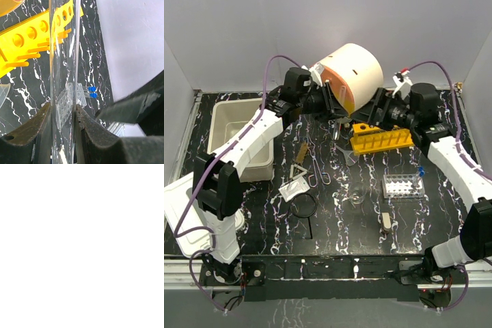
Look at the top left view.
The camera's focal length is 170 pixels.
The distance between the camera and the spot at (69, 143) comes out to five inches.
From the camera's viewpoint, the farther of the spot at (59, 3) and the spot at (57, 125) is the spot at (57, 125).
The range from the camera to the spot at (156, 11) is twenty-two inches.
Going straight from the spot at (57, 125) to the spot at (88, 101) covers eighteen inches.
The real-world distance between the spot at (80, 72) and the spot at (156, 11) is approximately twelve inches.
From the lens, the spot at (120, 11) is about twenty-four inches away.
Measured from the camera, the spot at (88, 101) is twenty-three inches away.
